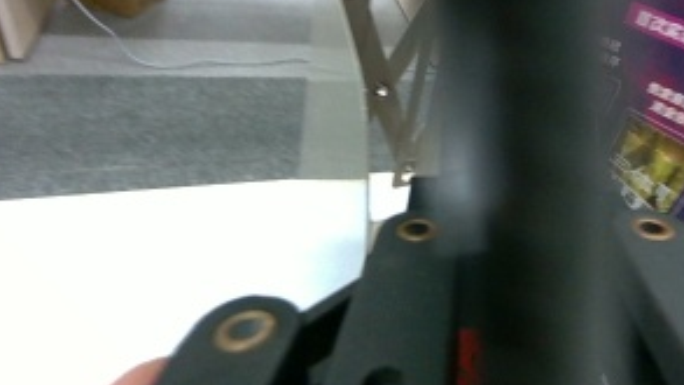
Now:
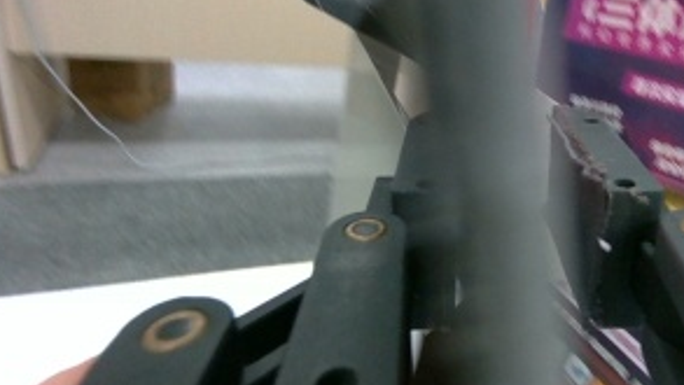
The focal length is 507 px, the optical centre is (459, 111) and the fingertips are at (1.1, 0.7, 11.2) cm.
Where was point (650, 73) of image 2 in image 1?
[655, 5]
